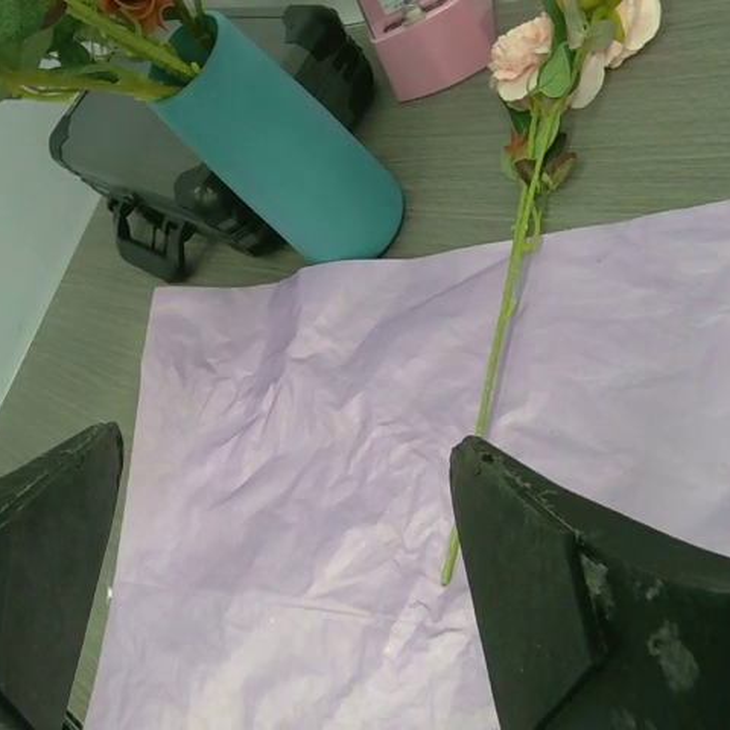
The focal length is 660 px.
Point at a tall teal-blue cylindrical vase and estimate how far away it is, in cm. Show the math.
Position in the image: (250, 120)
Edge pixels: (237, 193), (322, 105)
Apparent span = sqrt((322 - 237)^2 + (193 - 105)^2) = 122 px
Actual span: about 8.6 cm
Distance from the camera = focal length * actual span / apparent span = 660 * 8.6 / 122 = 46.5 cm
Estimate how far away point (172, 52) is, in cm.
38.3
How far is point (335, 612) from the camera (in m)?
0.449
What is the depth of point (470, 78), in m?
0.567
